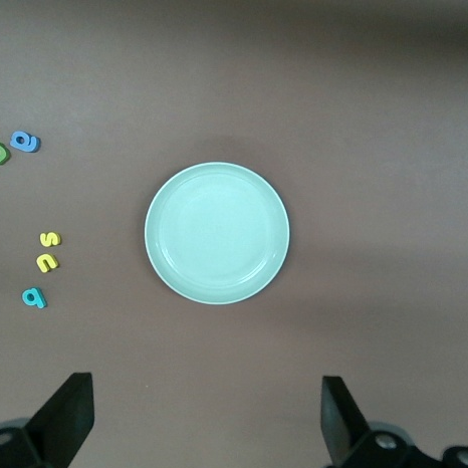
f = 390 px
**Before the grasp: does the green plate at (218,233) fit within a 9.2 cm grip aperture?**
No.

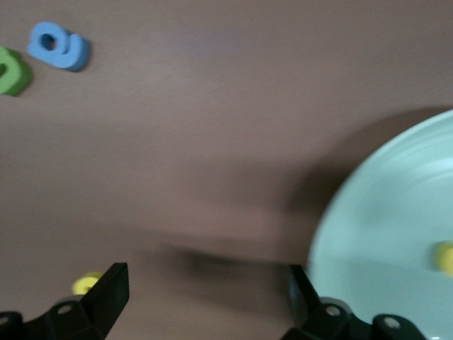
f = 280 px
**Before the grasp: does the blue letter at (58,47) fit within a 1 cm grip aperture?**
No.

